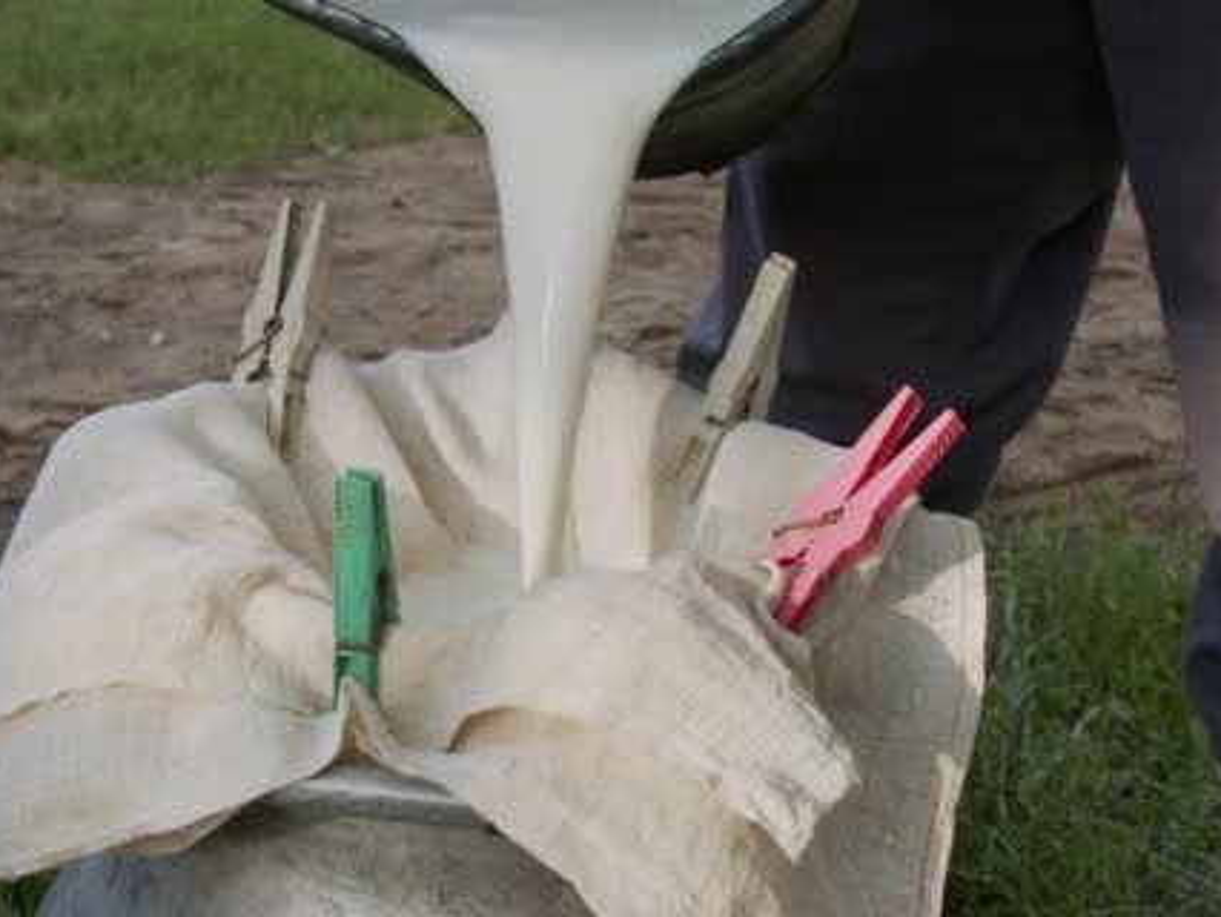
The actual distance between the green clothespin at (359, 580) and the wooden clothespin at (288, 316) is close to 0.2 meters.
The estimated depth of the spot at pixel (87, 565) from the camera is 1.2 meters.
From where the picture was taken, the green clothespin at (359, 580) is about 1.1 meters away.
